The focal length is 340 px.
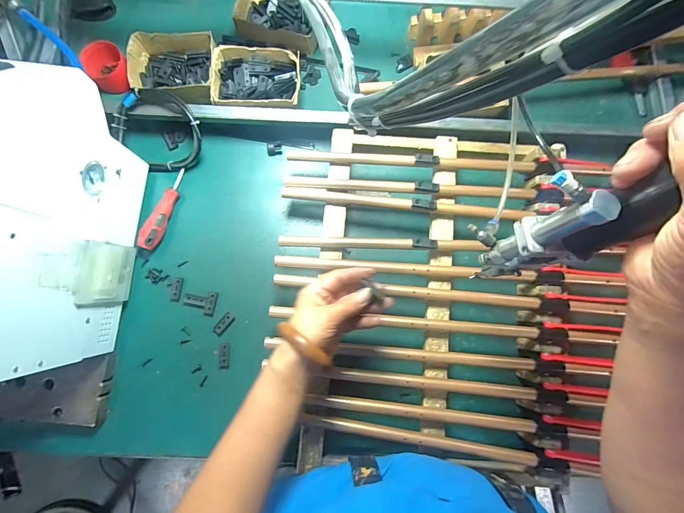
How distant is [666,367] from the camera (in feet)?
0.718

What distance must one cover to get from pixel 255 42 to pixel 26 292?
1.713 ft

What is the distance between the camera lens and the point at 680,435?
0.760 feet

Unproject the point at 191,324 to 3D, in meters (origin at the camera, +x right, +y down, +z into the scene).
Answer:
(-0.240, 0.107, 0.538)

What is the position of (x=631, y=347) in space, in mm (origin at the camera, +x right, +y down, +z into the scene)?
(195, 61, 241)

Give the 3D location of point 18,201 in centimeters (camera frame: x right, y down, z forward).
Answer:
(-32.4, -5.5, 32.9)

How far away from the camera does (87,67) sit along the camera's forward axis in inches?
21.85

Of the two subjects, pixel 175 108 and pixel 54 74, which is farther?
pixel 175 108

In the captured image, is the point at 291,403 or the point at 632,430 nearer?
the point at 632,430

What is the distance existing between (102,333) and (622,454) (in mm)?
596

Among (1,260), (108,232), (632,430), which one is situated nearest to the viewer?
(632,430)

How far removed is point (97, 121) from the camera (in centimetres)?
41.8

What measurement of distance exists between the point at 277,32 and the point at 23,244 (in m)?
0.490

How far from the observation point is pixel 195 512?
308mm

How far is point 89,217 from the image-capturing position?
0.426 meters

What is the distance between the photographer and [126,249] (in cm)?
51.1

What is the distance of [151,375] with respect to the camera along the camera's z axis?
1.739 ft

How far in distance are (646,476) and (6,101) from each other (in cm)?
63.9

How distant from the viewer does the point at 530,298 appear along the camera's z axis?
1.591ft

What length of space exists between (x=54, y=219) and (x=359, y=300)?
355 mm

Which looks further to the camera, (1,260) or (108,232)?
(108,232)

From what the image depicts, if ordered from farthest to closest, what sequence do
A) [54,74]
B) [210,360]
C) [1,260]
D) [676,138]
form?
[210,360] > [54,74] > [1,260] > [676,138]

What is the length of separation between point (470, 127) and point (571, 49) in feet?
1.579
